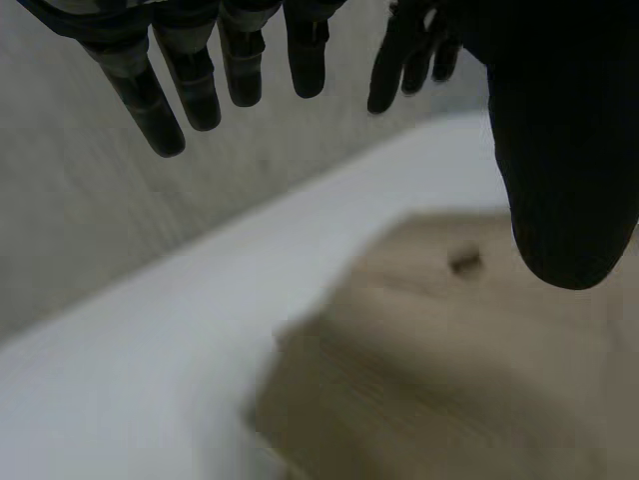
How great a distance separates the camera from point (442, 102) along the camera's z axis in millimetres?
905

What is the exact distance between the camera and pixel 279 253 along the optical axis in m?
0.551

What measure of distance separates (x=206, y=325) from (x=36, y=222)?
34.6 cm

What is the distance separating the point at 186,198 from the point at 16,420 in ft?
1.291

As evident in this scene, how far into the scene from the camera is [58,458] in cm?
31.7

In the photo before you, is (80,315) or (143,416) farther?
(80,315)

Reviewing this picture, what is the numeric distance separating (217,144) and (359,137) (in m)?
0.298

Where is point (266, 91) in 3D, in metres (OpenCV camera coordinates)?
(-0.098, -0.272, 0.701)

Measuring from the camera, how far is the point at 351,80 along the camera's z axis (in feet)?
2.560

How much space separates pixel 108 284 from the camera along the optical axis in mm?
639

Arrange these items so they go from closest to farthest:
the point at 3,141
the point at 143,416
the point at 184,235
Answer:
1. the point at 143,416
2. the point at 3,141
3. the point at 184,235

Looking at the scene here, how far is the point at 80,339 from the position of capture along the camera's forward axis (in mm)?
496

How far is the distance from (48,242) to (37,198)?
67mm

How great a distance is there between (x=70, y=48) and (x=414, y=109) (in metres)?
0.649

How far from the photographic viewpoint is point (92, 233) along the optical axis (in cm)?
61.6

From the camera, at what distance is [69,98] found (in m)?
0.567

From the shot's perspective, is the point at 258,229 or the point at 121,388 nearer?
the point at 121,388

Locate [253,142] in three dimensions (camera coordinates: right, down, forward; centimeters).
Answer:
(-12.2, -18.3, 71.0)

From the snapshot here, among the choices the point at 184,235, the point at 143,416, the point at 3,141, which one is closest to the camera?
the point at 143,416

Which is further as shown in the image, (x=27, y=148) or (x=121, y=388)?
(x=27, y=148)

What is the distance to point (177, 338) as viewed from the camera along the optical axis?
0.438 m

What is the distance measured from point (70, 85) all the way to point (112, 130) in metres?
0.078

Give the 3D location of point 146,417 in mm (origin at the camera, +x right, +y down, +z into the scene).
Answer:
(-152, 152, 340)
